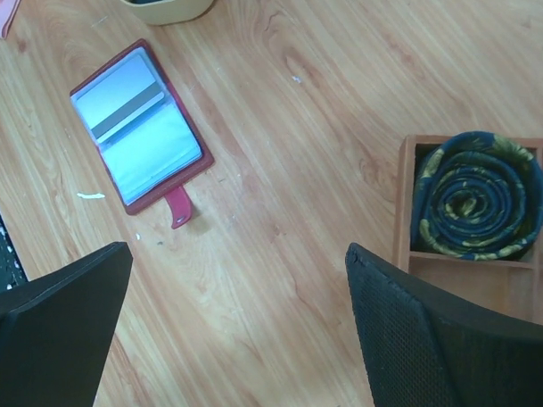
Looking at this frame, should the TCP go left to align with the dark blue patterned cloth at column 479, row 194? Reply YES or NO. Answer: NO
By how much, and which way, is the card holder at column 130, row 109 off to the side of the gripper? Answer: 4.5 in to the left
camera to the dark blue patterned cloth at column 479, row 194 distance pls Answer: about 10.9 in
How far should I advance the hand so its fingertips are level with the card holder at column 130, row 109? Answer: about 9.5 in
